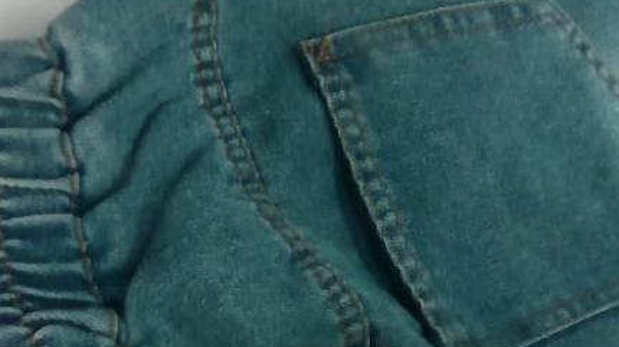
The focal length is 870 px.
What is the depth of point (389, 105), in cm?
28.7
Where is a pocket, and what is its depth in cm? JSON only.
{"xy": [501, 154], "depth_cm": 30.3}
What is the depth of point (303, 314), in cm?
24.0
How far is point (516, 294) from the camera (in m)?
0.290
